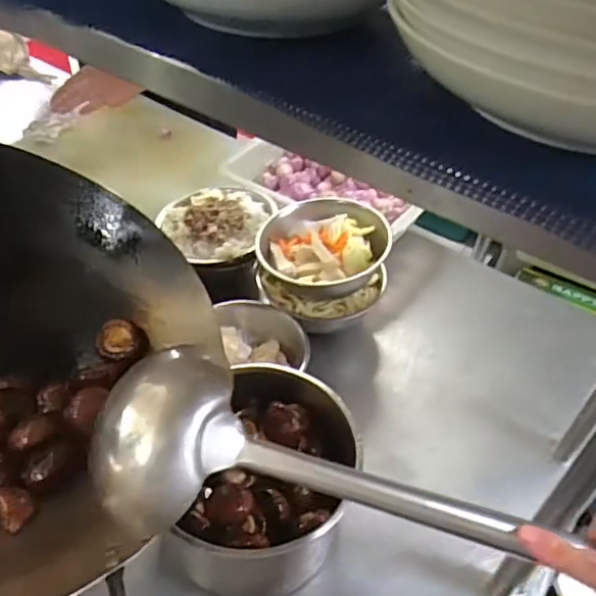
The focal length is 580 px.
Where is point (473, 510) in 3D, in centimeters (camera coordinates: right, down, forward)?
(11.0, 13.4, 36.6)

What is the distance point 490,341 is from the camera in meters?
0.763

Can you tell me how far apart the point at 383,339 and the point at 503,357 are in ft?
0.509

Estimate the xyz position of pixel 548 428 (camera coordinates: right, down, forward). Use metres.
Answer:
(0.292, 0.152, 0.677)

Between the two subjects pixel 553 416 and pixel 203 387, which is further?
pixel 553 416

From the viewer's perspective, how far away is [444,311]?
80.4 cm

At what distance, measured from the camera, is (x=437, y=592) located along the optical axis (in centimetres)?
56.3

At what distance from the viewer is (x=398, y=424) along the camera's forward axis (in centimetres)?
70.3

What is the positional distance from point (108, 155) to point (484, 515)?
898 millimetres

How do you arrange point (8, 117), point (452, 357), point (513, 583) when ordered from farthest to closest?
1. point (8, 117)
2. point (452, 357)
3. point (513, 583)

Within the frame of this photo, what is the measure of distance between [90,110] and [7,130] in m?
0.366

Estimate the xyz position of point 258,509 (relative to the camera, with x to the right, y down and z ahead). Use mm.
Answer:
(-34, 185, 510)

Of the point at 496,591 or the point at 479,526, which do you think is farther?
the point at 496,591

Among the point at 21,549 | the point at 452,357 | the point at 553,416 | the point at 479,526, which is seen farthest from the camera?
the point at 452,357

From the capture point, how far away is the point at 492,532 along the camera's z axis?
1.175ft

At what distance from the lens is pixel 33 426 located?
0.470 metres

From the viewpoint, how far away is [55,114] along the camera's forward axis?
1085 mm

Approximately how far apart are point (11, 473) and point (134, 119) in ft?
2.639

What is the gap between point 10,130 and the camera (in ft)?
4.255

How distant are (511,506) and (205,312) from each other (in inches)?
13.62

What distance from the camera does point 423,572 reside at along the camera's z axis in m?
0.581

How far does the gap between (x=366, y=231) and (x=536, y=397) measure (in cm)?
29.2

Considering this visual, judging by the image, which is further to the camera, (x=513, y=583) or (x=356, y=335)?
(x=356, y=335)
